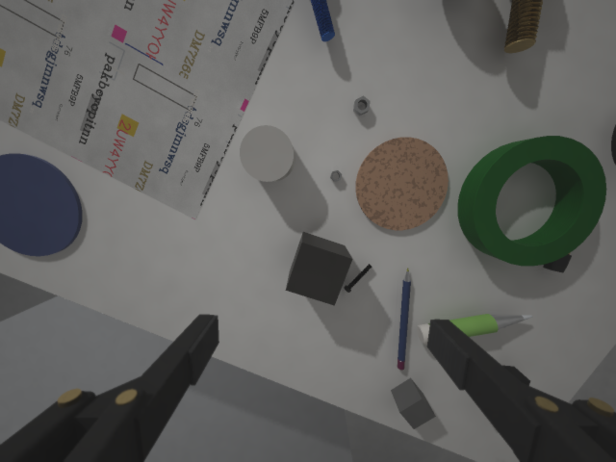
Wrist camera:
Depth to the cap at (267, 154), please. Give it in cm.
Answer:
Approximately 19.8 centimetres.
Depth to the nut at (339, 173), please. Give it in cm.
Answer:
Approximately 22.3 centimetres.
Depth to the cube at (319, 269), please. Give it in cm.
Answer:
Approximately 20.0 centimetres.
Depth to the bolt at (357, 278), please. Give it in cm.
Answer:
Approximately 24.3 centimetres.
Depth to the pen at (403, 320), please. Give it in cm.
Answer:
Approximately 25.0 centimetres.
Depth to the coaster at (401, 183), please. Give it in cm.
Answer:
Approximately 22.6 centimetres.
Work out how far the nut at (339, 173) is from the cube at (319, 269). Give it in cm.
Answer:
Looks like 9.0 centimetres.
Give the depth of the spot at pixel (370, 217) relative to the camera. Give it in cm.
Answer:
Somewhere near 23.2 centimetres.
